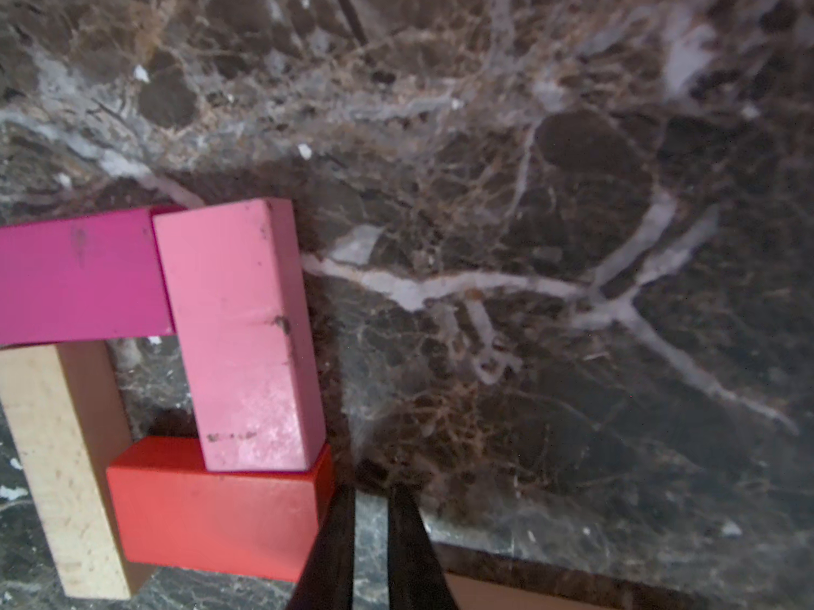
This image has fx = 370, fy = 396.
[request] Using depth, how far is the red block near (212, 511) from the tan side block near (60, 466)? (in cm) A rough figure will do.
[reply] Roughly 5 centimetres
[request] Teleop here, how wide is the pink block near (240, 337) so I can set the jaws? (in cm) A rough figure will do.
[reply] Roughly 3 centimetres
[request] How far into the scene is the red block near (212, 511), counting from the camera? (in cm) A rough figure will do.
[reply] Roughly 10 centimetres
